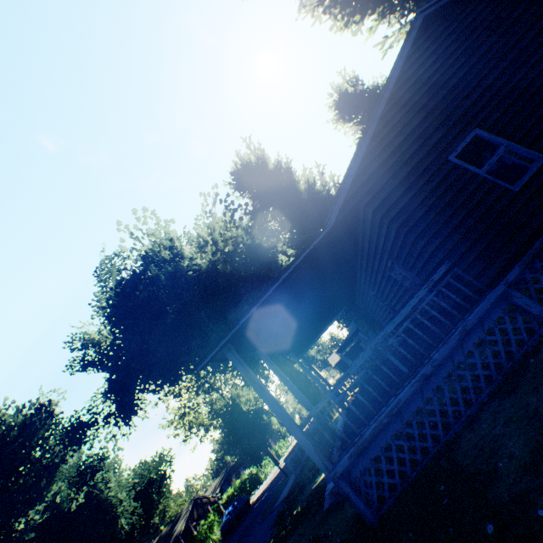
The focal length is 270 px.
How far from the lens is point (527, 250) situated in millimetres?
5488

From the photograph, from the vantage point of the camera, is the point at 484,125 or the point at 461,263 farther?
the point at 484,125

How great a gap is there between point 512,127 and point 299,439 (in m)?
8.51

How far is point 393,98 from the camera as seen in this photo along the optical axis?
7.45 metres

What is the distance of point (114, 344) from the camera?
29.9 metres

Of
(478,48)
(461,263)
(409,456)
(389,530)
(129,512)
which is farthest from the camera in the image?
(129,512)

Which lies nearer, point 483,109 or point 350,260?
point 483,109

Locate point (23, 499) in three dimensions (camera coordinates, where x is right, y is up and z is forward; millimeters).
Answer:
(-24465, -22458, 26766)

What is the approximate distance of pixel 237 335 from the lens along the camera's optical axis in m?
6.86

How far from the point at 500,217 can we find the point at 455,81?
158 inches

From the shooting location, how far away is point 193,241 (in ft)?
142

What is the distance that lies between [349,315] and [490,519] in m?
17.3

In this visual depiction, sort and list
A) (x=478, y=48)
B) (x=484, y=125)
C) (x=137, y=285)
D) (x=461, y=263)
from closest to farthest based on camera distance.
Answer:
(x=461, y=263), (x=484, y=125), (x=478, y=48), (x=137, y=285)

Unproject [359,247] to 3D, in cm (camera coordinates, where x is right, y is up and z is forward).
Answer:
(302, 83, 935)

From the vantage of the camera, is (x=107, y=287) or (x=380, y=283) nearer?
(x=380, y=283)

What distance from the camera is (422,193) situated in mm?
6438

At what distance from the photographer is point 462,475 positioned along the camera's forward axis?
3.90 m

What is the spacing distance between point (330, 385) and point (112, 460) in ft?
165

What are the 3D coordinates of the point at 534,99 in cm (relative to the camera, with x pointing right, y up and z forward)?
(617, 402, 636)

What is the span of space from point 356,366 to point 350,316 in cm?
1465

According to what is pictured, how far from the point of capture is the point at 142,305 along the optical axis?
23.0 metres

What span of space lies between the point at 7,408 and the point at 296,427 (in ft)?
109

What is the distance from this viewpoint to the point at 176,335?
23125mm
